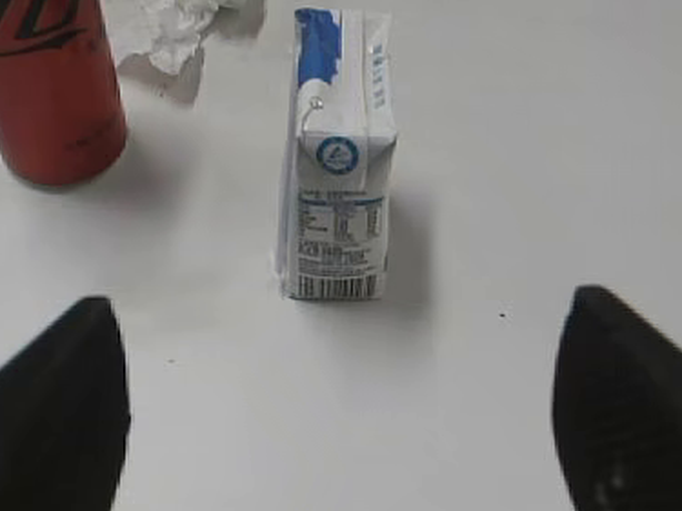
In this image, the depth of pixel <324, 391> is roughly 33.8 cm.
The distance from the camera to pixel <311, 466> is 32.2 cm.
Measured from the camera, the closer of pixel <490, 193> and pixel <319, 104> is pixel <319, 104>.
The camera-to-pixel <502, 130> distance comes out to 41.5 cm.
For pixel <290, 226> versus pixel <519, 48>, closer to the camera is pixel <290, 226>.
